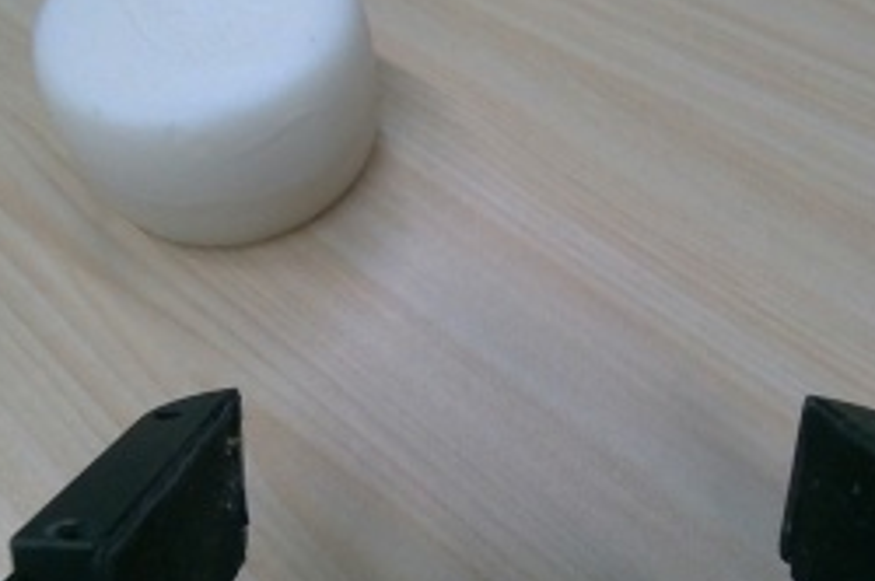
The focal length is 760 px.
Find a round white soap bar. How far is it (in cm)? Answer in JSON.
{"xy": [201, 54], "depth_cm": 13.8}
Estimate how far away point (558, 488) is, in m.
0.137
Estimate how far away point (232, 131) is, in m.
0.136
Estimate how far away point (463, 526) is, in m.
0.134
